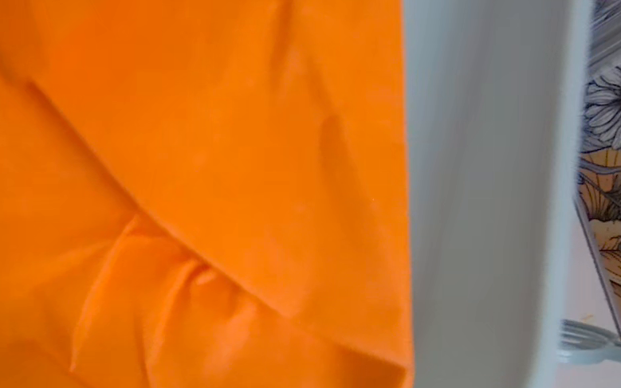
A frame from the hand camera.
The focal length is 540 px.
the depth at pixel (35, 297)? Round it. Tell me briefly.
7 cm or so.
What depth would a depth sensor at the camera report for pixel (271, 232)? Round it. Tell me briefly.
Close to 7 cm.
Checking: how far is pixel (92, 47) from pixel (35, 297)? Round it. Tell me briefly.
About 3 cm apart.
